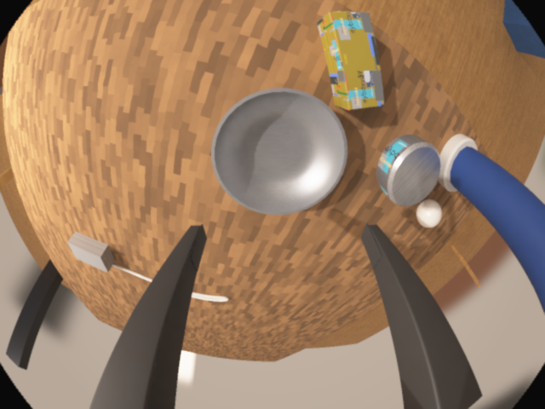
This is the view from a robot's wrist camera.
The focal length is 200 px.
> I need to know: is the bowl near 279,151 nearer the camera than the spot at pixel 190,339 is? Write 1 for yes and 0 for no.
1
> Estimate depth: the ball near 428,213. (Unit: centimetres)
Depth: 21.6 centimetres.
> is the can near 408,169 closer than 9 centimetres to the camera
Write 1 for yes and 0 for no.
0
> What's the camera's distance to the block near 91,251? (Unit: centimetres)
It's roughly 24.1 centimetres from the lens.
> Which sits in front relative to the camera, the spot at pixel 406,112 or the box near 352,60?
The box near 352,60 sits closer.
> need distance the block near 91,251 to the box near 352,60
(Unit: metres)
0.455 metres
